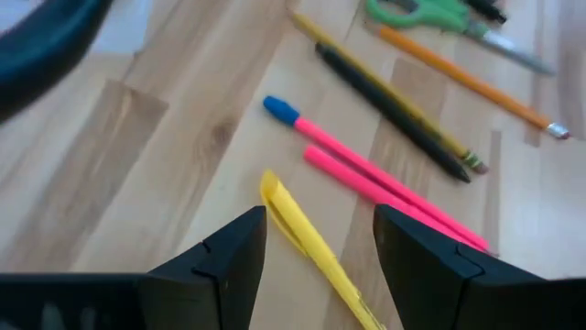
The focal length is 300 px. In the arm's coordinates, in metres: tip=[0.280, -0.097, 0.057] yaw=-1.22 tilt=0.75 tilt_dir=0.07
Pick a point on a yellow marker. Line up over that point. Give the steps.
Yellow marker: at (294, 224)
Going straight down, the gripper lands at: (284, 241)
Error right in the image ≈ 0.005 m
Error up in the image ≈ 0.010 m
Image right, in the arm's axes = (cos(yaw), sin(yaw)) = (cos(-1.22), sin(-1.22)) = (0.344, -0.939)
Image up, in the arm's axes = (-sin(yaw), cos(yaw)) = (0.939, 0.344)
Move = error right · image right + error up · image up = 0.005 · (0.344, -0.939) + 0.010 · (0.939, 0.344) = (0.011, -0.001) m
New position = tip + move = (0.280, -0.097) + (0.011, -0.001) = (0.291, -0.098) m
Distance to move = √(0.011² + (-0.001)²) = 0.011 m
Already lined up (within 0.02 m)? 0.011 < 0.02, so yes
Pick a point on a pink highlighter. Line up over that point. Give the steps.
Pink highlighter: at (357, 173)
Going straight down, the gripper lands at: (284, 241)
Error right in the image ≈ 0.047 m
Error up in the image ≈ 0.044 m
Image right, in the arm's axes = (cos(yaw), sin(yaw)) = (cos(-1.22), sin(-1.22)) = (0.344, -0.939)
Image up, in the arm's axes = (-sin(yaw), cos(yaw)) = (0.939, 0.344)
Move = error right · image right + error up · image up = 0.047 · (0.344, -0.939) + 0.044 · (0.939, 0.344) = (0.057, -0.029) m
New position = tip + move = (0.280, -0.097) + (0.057, -0.029) = (0.337, -0.126) m
Distance to move = √(0.057² + (-0.029)²) = 0.064 m
Already lined up (within 0.02 m)? 0.064 ≥ 0.02, so no
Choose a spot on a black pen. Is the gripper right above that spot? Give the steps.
Black pen: at (387, 105)
Going straight down, the gripper lands at: (284, 241)
Error right in the image ≈ 0.072 m
Error up in the image ≈ 0.094 m
Image right, in the arm's axes = (cos(yaw), sin(yaw)) = (cos(-1.22), sin(-1.22)) = (0.344, -0.939)
Image up, in the arm's axes = (-sin(yaw), cos(yaw)) = (0.939, 0.344)
Move = error right · image right + error up · image up = 0.072 · (0.344, -0.939) + 0.094 · (0.939, 0.344) = (0.113, -0.035) m
New position = tip + move = (0.280, -0.097) + (0.113, -0.035) = (0.393, -0.132) m
Distance to move = √(0.113² + (-0.035)²) = 0.118 m
Lined up (within 0.02 m)? 0.118 ≥ 0.02, so no
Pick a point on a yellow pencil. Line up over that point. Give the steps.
Yellow pencil: at (318, 35)
Going straight down, the gripper lands at: (284, 241)
Error right in the image ≈ 0.023 m
Error up in the image ≈ 0.150 m
Image right, in the arm's axes = (cos(yaw), sin(yaw)) = (cos(-1.22), sin(-1.22)) = (0.344, -0.939)
Image up, in the arm's axes = (-sin(yaw), cos(yaw)) = (0.939, 0.344)
Move = error right · image right + error up · image up = 0.023 · (0.344, -0.939) + 0.150 · (0.939, 0.344) = (0.149, 0.030) m
New position = tip + move = (0.280, -0.097) + (0.149, 0.030) = (0.429, -0.067) m
Distance to move = √(0.149² + 0.030²) = 0.152 m
Already lined up (within 0.02 m)? 0.152 ≥ 0.02, so no
